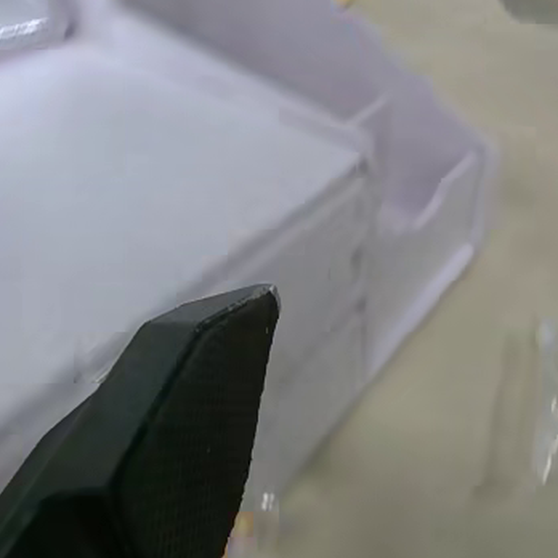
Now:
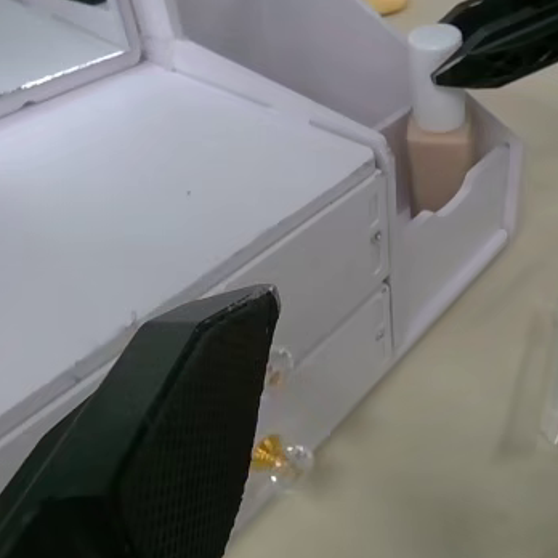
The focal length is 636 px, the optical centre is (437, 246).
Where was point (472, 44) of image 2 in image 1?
moved
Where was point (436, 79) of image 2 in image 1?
moved
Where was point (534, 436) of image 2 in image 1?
[519, 472]
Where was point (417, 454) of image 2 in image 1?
[392, 496]
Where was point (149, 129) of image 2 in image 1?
[84, 115]
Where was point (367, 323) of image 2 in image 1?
[339, 349]
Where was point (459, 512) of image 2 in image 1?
out of view
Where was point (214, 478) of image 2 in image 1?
on the gripper
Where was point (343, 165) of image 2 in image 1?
[327, 168]
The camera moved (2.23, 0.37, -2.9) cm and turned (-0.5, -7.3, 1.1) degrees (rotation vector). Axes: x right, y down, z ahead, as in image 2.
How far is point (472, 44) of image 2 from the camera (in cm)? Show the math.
Same point in image 1: it moved, so can't triangulate
Depth by eye: about 27.7 cm
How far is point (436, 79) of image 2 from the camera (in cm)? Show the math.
Same point in image 1: it moved, so can't triangulate
Depth by eye: about 28.6 cm
